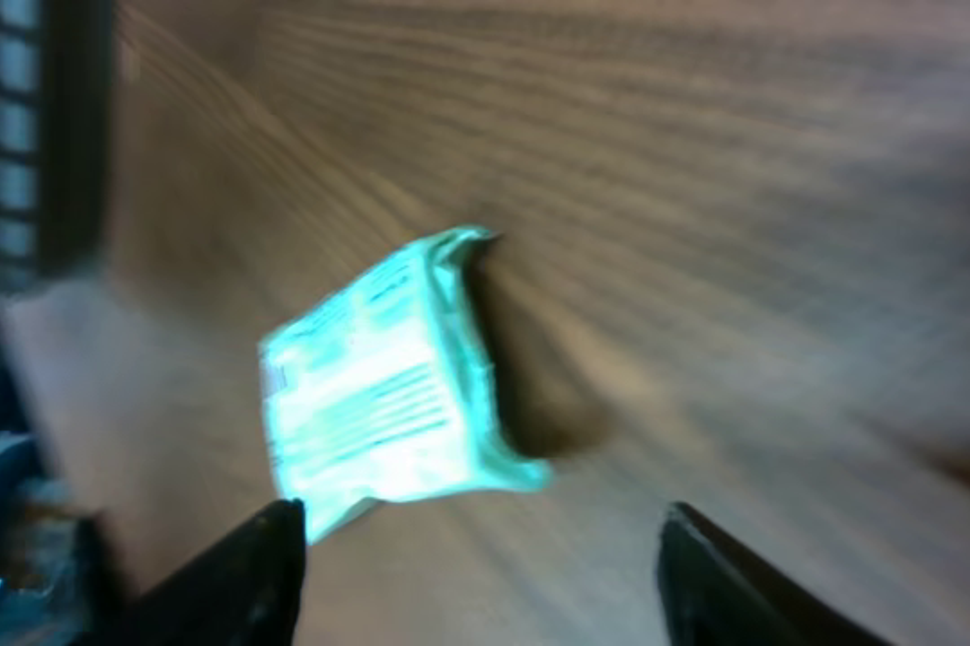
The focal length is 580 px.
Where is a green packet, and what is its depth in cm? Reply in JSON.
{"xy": [383, 422], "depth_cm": 16.6}
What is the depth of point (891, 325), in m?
0.106
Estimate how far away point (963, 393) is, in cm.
10.0
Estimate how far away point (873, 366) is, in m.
0.109
